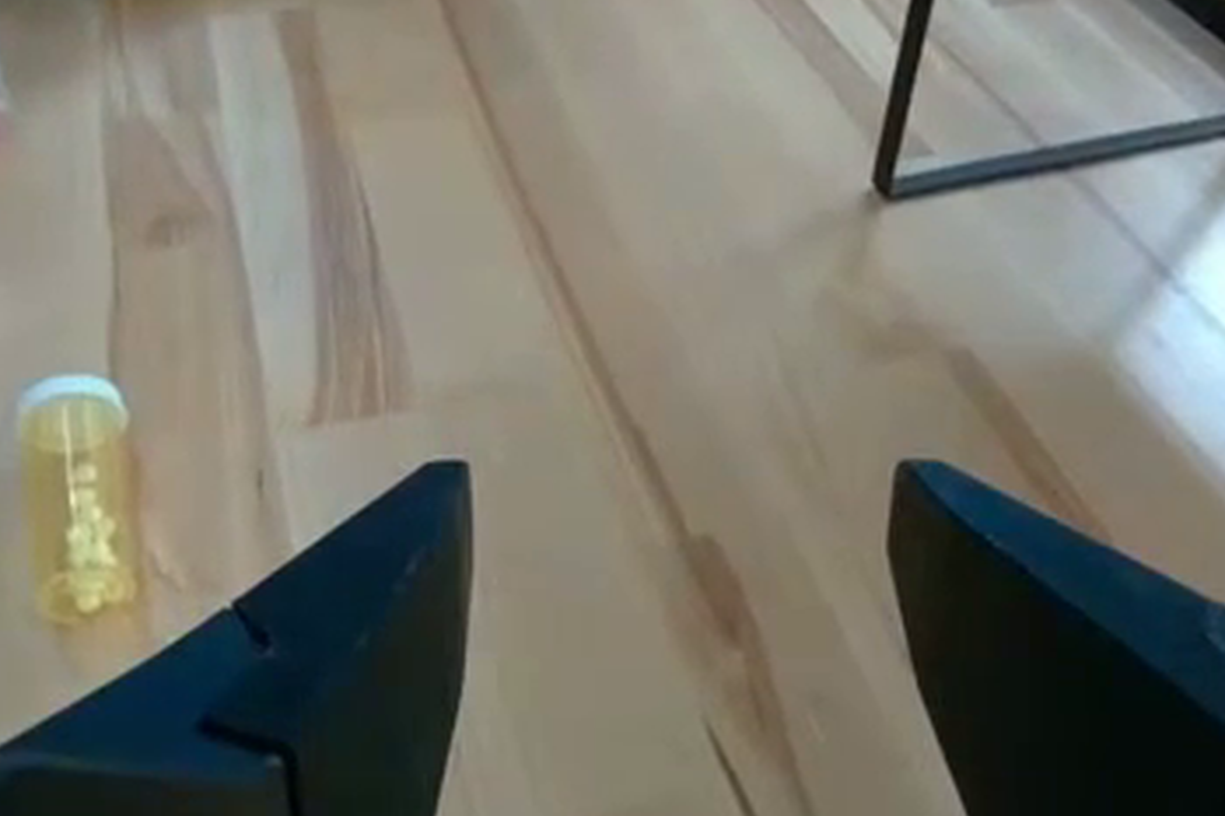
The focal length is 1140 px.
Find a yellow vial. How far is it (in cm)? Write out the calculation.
Pixel: (75, 471)
Edge pixels: (68, 375), (91, 615)
Size in the image = sqrt((91 - 68)^2 + (615 - 375)^2) = 241 px
True size: about 6.3 cm
Distance from the camera = focal length * true size / size in the image = 1140 * 6.3 / 241 = 29.8 cm
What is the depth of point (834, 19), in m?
0.515
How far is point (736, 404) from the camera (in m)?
0.344
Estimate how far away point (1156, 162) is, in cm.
45.2
